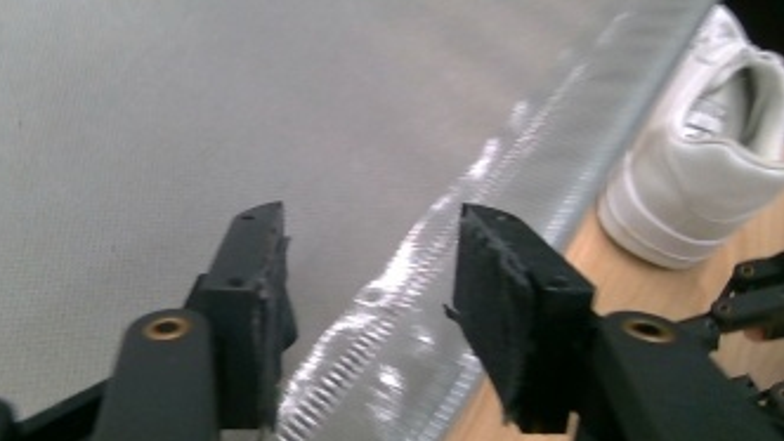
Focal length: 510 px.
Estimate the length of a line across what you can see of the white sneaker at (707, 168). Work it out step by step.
Real size ≈ 16.1 cm
Edges: (652, 262), (775, 55)
Size in pixels = √((775 - 652)² + (262 - 55)²) = 241 px
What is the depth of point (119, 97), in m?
0.165
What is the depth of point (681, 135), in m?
0.319
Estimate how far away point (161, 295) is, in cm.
12.7
